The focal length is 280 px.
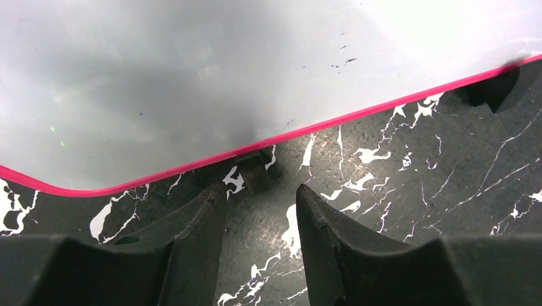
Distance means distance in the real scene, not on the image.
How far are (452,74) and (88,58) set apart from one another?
0.527 feet

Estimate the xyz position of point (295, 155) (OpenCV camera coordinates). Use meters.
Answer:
(0.015, 0.002, 0.177)

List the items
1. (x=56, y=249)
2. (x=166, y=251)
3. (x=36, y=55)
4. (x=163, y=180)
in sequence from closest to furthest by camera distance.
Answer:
(x=56, y=249), (x=166, y=251), (x=36, y=55), (x=163, y=180)

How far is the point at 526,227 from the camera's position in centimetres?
19.6

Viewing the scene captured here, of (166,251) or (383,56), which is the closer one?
(166,251)

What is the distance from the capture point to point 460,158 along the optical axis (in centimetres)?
18.5

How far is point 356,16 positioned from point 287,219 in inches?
4.91

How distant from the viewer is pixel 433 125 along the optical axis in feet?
0.59

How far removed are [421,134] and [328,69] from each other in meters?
0.10

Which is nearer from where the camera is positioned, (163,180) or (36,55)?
(36,55)

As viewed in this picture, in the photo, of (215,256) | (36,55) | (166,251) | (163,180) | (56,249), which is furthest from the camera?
(163,180)

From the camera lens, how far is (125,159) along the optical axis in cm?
13.1

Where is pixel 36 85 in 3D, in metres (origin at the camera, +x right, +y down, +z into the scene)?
(-0.077, -0.022, 0.089)

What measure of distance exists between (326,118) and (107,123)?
0.331ft

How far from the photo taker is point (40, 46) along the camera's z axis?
81 millimetres

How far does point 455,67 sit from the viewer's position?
0.14 meters

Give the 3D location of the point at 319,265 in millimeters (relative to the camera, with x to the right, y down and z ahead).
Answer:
(14, 33, 82)

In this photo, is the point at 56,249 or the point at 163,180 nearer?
the point at 56,249

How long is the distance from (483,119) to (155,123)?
0.645 feet

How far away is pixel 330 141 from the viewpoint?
17.7 centimetres

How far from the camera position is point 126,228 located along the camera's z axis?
0.18 m

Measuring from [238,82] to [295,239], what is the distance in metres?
0.12

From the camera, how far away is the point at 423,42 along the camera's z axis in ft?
0.39
